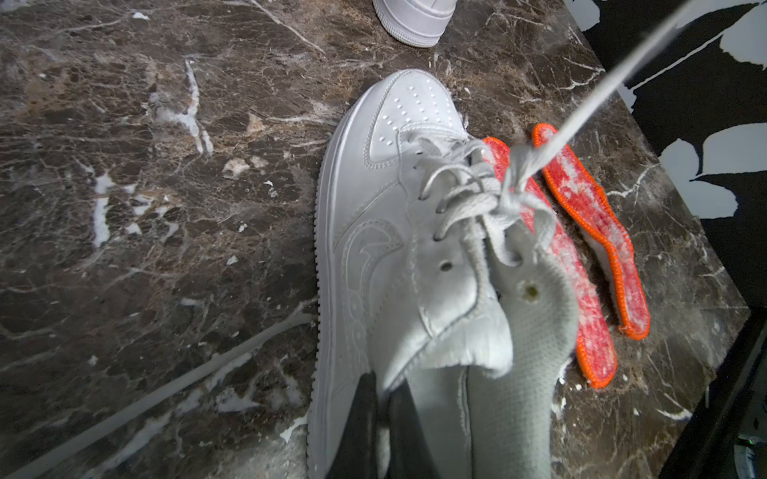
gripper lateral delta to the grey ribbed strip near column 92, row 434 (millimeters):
left 126
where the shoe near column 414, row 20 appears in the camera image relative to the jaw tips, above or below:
above
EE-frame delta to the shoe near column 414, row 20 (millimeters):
right 36, up 141, forward 254
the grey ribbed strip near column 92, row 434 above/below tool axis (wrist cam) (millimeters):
down 41
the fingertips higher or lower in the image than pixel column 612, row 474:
higher
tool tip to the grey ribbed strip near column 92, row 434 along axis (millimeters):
6
